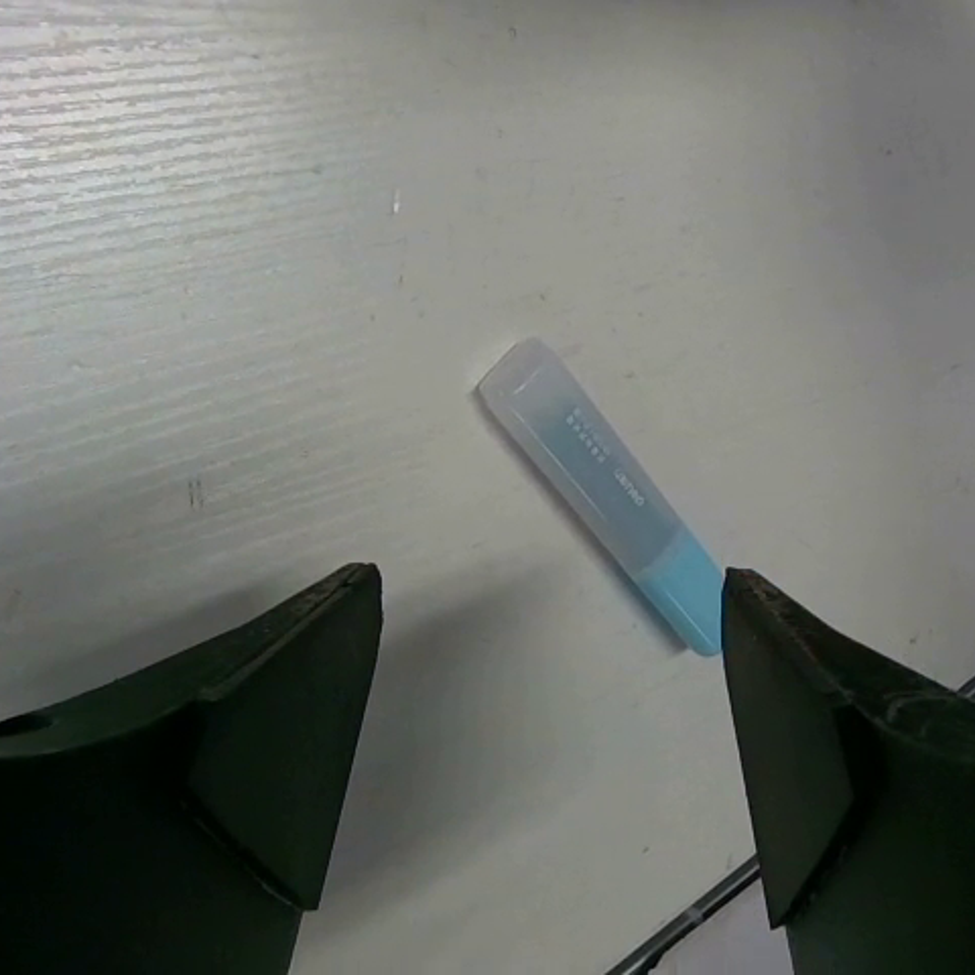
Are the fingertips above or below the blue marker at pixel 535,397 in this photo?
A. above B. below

B

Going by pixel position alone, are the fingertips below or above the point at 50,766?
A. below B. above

B

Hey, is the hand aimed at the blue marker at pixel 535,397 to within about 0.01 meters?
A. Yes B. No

B

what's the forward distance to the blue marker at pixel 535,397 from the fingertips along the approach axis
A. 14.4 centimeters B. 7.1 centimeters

B

